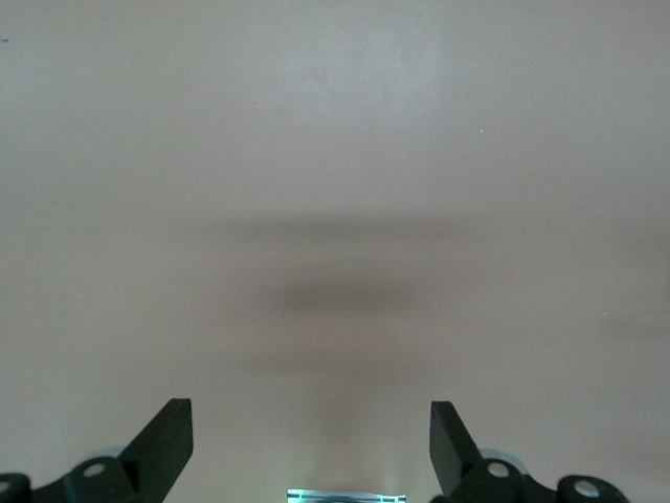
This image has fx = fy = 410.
Question: I'm checking: point (286,188) further than 200 mm from the camera? Yes or no?
Answer: yes

Question: how far is it point (63,472) to point (354,244)
Give it in mm. Roughly is fine.
Answer: 638

Question: Tell me the distance from the viewpoint to point (354,244). Give it in mm. Roughly is fine.
Answer: 541

Question: How far back from the lens is point (127,242), in mm? Roughly is fine.
Answer: 552

